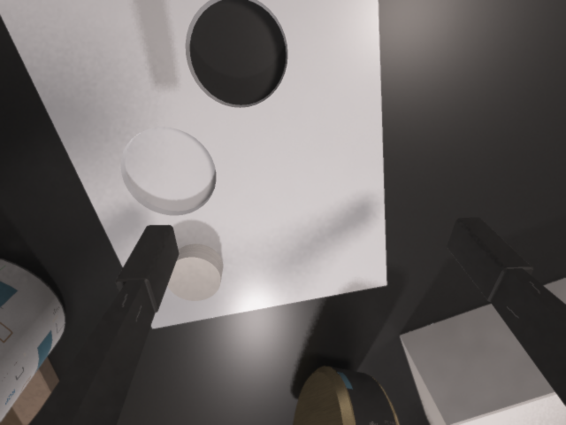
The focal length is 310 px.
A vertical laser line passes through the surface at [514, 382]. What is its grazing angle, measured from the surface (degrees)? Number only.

0

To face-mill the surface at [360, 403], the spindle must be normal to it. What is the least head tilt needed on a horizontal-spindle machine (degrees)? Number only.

0

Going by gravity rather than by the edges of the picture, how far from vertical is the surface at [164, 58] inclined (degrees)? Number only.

90

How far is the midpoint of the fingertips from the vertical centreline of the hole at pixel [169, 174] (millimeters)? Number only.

61

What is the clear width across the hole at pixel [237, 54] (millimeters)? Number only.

40

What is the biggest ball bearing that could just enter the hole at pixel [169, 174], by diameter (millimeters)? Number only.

42

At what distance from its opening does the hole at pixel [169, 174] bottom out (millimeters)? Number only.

5

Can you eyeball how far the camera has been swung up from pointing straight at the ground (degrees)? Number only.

26

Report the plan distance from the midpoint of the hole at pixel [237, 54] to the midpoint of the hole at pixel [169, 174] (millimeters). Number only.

59

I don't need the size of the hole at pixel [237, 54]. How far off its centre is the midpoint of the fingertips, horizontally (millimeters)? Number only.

65

